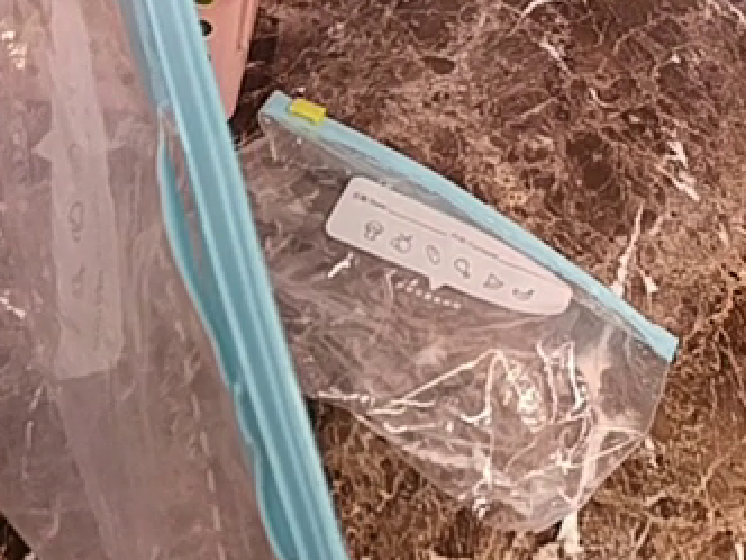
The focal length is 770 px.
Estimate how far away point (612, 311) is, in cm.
29.0
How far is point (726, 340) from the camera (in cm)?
29.5
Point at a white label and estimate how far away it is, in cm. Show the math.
Location: (389, 226)
Opposite edges: (337, 200), (560, 312)
Apparent size = √((560 - 337)² + (312 - 200)²) = 250 px
Real size ≈ 8.7 cm
Depth = focal length · real size / apparent size = 770 · 8.7 / 250 = 26.8 cm
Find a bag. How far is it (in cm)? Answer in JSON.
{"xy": [504, 372], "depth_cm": 27.5}
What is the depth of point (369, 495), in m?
0.24
